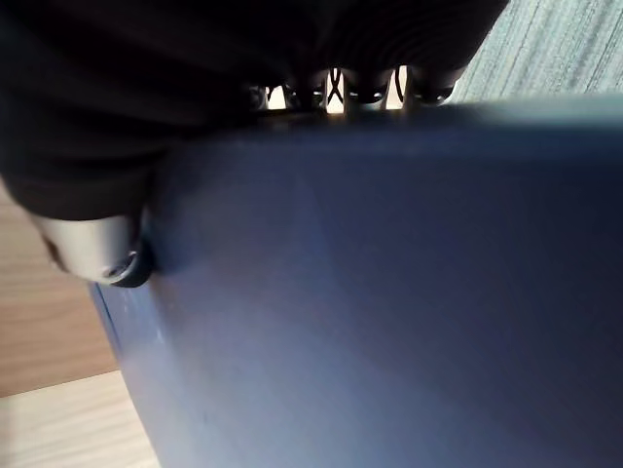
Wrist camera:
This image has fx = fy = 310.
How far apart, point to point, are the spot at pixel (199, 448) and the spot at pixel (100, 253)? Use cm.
10 cm
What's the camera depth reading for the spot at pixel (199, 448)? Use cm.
13 cm
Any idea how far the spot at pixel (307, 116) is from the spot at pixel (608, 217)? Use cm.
5 cm
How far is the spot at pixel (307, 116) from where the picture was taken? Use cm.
6 cm
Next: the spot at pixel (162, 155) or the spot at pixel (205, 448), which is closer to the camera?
the spot at pixel (162, 155)
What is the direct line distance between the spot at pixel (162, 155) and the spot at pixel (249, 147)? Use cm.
3 cm
